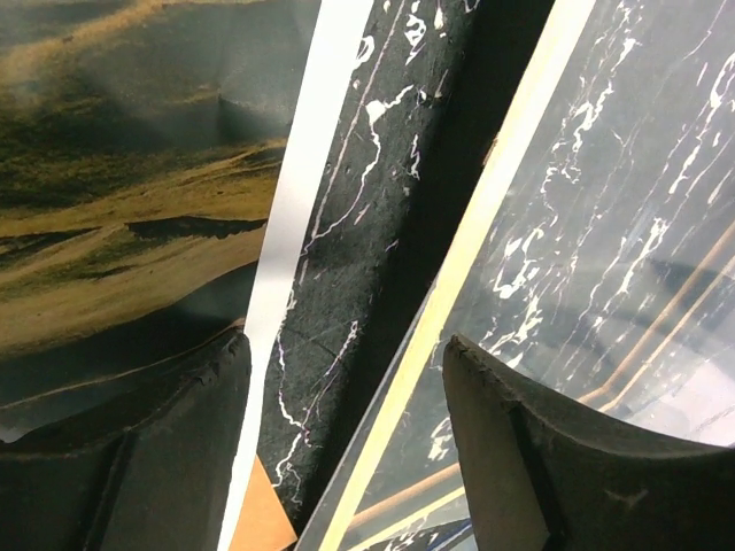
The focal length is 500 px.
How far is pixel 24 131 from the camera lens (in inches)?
3.20

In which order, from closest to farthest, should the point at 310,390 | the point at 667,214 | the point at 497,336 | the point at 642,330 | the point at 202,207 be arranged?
the point at 202,207
the point at 310,390
the point at 497,336
the point at 667,214
the point at 642,330

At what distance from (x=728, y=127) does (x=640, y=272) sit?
10.1 centimetres

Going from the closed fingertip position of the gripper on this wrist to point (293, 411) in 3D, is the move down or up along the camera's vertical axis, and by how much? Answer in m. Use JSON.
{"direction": "down", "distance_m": 0.034}

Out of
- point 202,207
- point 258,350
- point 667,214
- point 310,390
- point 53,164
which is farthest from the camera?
point 667,214

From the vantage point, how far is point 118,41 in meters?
0.082

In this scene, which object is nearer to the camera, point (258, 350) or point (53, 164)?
point (53, 164)

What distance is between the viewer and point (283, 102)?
10.7 centimetres

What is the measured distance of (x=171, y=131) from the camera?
0.097 m

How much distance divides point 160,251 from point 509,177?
0.095 m

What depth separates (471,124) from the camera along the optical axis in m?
0.136

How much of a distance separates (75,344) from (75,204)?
0.121 feet

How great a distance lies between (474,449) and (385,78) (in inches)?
3.55

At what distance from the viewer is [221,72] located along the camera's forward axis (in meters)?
0.095

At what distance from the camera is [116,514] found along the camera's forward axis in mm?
64

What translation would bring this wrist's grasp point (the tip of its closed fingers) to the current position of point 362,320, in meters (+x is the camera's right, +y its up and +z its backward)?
(0.005, 0.003, -0.032)

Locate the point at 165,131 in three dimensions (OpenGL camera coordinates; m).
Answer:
(-0.040, 0.028, -0.096)

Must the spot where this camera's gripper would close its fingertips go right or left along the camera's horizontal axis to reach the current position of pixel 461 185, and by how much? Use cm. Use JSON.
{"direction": "right", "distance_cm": 3.3}

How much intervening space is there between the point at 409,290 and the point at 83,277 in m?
0.098

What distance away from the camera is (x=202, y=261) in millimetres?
119

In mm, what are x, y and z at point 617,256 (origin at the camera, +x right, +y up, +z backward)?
(143, 11, -289)

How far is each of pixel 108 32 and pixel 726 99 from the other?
273mm

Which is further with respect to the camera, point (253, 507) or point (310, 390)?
point (253, 507)

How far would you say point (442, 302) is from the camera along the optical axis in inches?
6.42

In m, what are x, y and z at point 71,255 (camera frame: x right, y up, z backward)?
(-0.060, 0.004, -0.098)

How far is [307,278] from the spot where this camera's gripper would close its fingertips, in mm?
21

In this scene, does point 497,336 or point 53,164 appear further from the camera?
point 497,336
